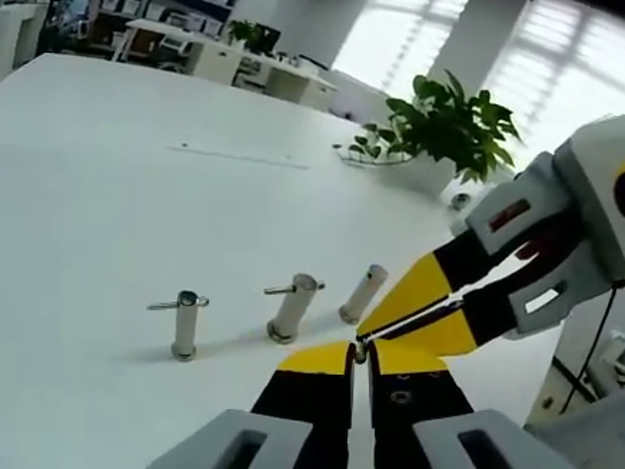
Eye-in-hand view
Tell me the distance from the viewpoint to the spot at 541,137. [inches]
I'd say 71.2 inches.

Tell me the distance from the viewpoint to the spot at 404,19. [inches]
I'd say 116.3 inches.

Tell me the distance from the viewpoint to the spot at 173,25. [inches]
I'd say 141.2 inches.

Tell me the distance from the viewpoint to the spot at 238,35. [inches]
I'd say 108.0 inches.

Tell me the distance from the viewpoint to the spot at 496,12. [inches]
I'd say 75.3 inches.

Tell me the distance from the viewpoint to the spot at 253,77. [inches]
I'd say 154.2 inches.

